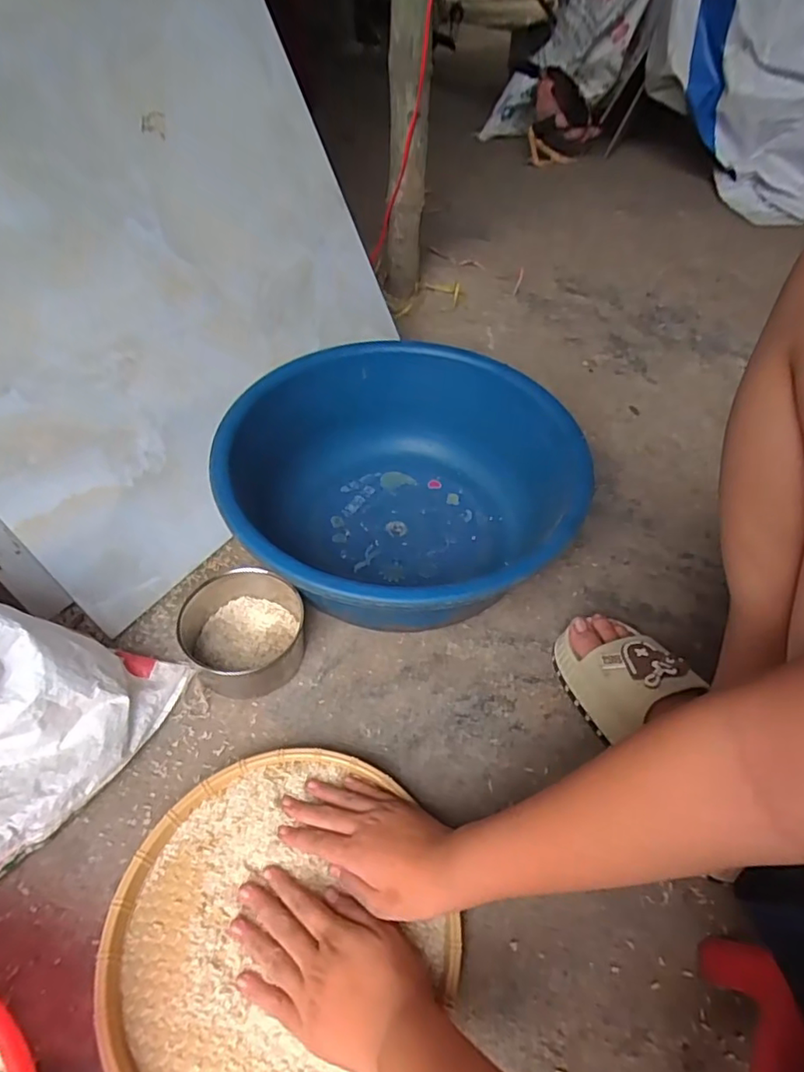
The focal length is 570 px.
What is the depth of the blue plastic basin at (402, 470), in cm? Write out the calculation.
Edges: (209, 482), (594, 482)
Physical size ≈ 45.5 cm
Apparent size = 594 - 209 = 385 px
Depth = focal length · physical size / apparent size = 570 · 45.5 / 385 = 67.4 cm
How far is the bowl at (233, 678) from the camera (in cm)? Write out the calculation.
Edges: (241, 567), (241, 700)
Physical size ≈ 14.0 cm
Apparent size = 700 - 567 = 133 px
Depth = focal length · physical size / apparent size = 570 · 14.0 / 133 = 60.0 cm
